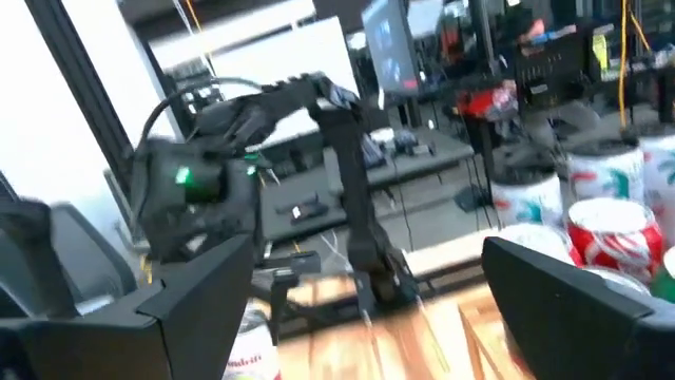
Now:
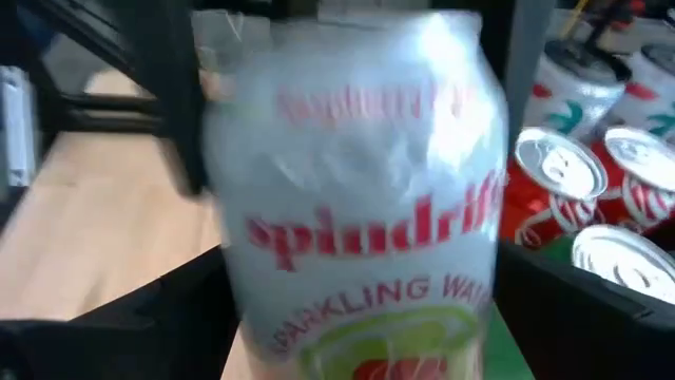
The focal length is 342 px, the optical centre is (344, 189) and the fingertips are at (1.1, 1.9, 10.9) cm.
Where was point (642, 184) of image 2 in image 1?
[608, 235]
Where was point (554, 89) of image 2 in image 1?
[508, 199]
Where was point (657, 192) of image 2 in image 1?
[623, 236]
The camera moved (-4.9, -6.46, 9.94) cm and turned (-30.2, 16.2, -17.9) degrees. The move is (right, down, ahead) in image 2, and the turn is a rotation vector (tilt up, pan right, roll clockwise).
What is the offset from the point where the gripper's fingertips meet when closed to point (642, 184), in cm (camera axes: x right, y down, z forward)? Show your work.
Same point in image 1: (608, 235)
Lens distortion: small
Without the rotation = (608, 235) rotated by (30.2, -16.2, 17.9) degrees = (485, 114)
Parallax in x = 485 - 642 = -157 px
Pixels from centre = 485 - 344 = 141 px
Depth = (focal length * move right - pixels from centre * move ahead) / parallax = (342 * (-4.9) - 141 * 9.94) / (-157) = (-1675.8 - 1401.54) / (-157) = -3077.34 / (-157) = 19.6 cm
Right of the camera ≈ 17.3 cm
Down from the camera ≈ -0.3 cm
From the fingertips = (right, down, depth) - fingertips = (17.3, -0.3, 19.6) - (1.1, 1.9, 10.9) = (16.2, -2.2, 8.7) cm
Between the fingers? no
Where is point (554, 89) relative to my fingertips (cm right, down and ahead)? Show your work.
Same point in image 1: (508, 199)
Lens distortion: small
Without the rotation = (508, 199) rotated by (30.2, -16.2, 17.9) degrees = (428, 52)
Parallax in x = 428 - 554 = -126 px
Pixels from centre = 428 - 344 = 84 px
Depth = (focal length * move right - pixels from centre * move ahead) / parallax = (342 * (-4.9) - 84 * 9.94) / (-126) = (-1675.8 - 834.96) / (-126) = -2510.76 / (-126) = 19.9 cm
Right of the camera = (x - centre x) * depth / focal length = (554 - 344) * 19.9 / 342 = 12.2 cm
Down from the camera = (y - centre y) * depth / focal length = (89 - 189) * 19.9 / 342 = -5.8 cm
From the fingertips = (right, down, depth) - fingertips = (12.2, -5.8, 19.9) - (1.1, 1.9, 10.9) = (11.1, -7.7, 9.0) cm
Between the fingers? no
